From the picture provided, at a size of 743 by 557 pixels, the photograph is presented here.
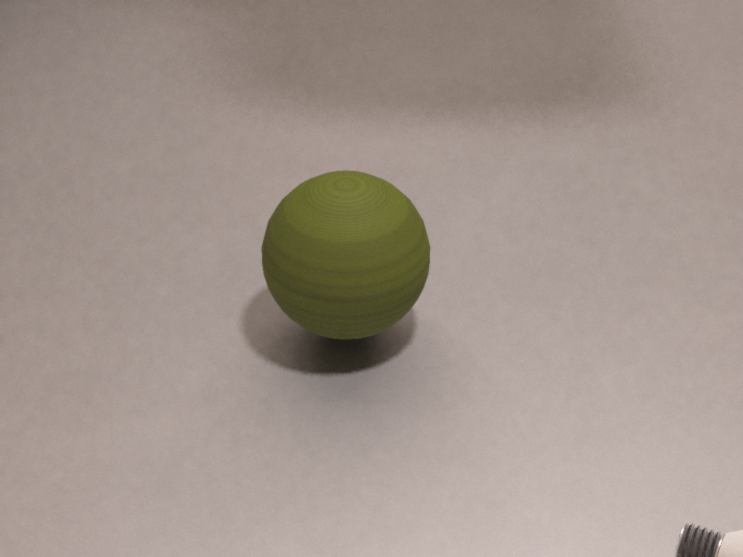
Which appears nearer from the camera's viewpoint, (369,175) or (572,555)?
(572,555)

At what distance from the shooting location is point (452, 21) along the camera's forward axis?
2.595ft

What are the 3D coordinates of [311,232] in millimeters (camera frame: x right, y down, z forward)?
(-19, -15, 565)

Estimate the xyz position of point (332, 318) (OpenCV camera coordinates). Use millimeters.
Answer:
(-13, 13, 572)

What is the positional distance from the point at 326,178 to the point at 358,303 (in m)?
0.044

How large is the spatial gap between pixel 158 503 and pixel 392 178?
0.652 ft

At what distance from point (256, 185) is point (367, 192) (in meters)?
0.116

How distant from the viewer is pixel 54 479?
21.29 inches

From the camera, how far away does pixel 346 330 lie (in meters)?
0.577

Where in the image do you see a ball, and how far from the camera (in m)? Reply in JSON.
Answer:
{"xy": [345, 254], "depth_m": 0.562}

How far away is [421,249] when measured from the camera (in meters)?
0.577

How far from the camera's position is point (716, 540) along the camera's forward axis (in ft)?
1.631

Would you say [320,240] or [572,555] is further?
[320,240]

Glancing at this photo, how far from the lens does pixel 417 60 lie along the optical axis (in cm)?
76.1

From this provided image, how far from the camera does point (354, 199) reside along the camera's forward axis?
1.865 ft

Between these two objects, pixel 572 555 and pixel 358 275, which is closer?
pixel 572 555

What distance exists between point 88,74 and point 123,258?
140 millimetres

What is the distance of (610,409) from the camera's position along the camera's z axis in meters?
0.570
